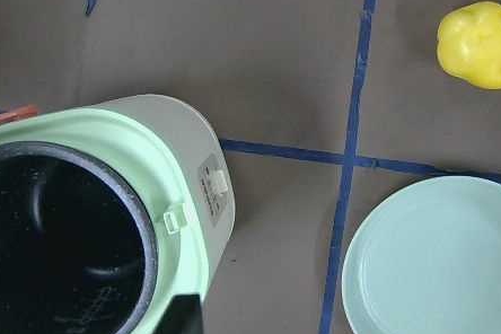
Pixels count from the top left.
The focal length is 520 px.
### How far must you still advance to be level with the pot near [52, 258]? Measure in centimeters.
22 centimeters from the fingertips.

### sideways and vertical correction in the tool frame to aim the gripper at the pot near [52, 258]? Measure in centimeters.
Move the gripper 21 centimeters to the left and 7 centimeters down.

